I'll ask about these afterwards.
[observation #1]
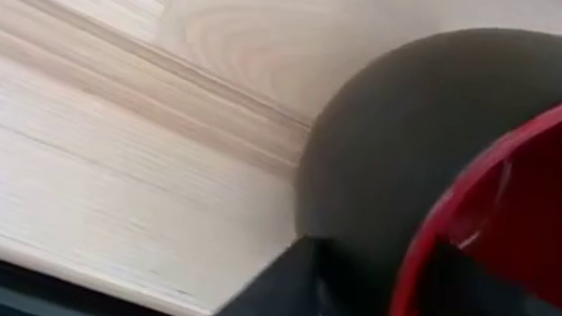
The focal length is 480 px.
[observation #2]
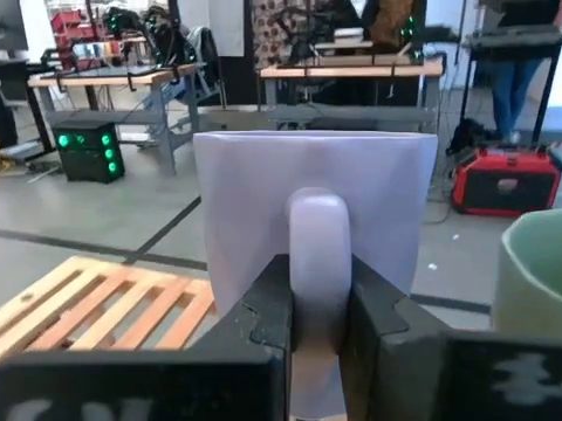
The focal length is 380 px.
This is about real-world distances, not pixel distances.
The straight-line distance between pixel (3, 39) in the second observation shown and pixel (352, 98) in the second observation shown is 130 inches.
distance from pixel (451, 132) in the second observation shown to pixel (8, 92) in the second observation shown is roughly 165 inches
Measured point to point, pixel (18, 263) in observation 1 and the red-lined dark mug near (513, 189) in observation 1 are 7 inches apart.
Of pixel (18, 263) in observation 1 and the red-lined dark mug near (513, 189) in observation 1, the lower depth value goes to the red-lined dark mug near (513, 189) in observation 1.
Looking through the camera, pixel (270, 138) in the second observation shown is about 4 inches away.
